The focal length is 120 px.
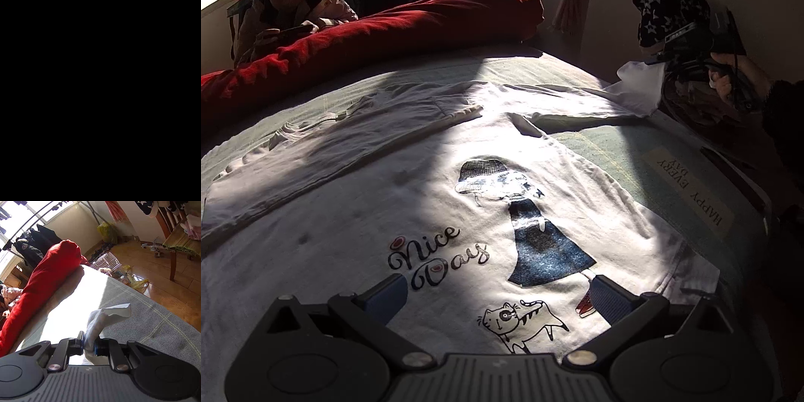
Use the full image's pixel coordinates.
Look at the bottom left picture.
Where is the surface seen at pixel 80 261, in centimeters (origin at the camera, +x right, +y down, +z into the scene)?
(-10.8, -22.0, 60.1)

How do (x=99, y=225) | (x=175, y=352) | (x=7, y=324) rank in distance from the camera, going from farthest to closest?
1. (x=99, y=225)
2. (x=7, y=324)
3. (x=175, y=352)

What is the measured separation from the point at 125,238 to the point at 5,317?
187.2 cm

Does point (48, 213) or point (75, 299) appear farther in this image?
point (48, 213)

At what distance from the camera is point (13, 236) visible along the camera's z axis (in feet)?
3.370

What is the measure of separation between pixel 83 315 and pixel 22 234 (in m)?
1.810

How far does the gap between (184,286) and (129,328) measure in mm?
773

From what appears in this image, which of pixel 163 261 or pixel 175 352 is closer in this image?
pixel 175 352

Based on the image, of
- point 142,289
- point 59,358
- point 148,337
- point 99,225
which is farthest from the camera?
point 99,225

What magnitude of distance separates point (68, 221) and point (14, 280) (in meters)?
1.435

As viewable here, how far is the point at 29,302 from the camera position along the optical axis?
1.714ft

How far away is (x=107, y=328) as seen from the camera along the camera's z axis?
25.5 centimetres

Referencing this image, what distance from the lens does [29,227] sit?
1.383 metres

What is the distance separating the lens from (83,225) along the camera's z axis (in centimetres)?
187.3

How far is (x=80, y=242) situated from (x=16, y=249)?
1.264 m

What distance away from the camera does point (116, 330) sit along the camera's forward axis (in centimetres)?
24.3

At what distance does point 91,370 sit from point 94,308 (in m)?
0.268

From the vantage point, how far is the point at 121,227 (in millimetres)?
1471

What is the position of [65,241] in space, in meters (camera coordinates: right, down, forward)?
(-0.175, -0.313, 0.522)

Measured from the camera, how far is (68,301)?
17.17 inches

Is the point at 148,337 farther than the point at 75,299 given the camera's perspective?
No

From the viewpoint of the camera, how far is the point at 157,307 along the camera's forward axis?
243mm

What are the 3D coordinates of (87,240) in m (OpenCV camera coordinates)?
(-0.241, -1.199, 2.048)
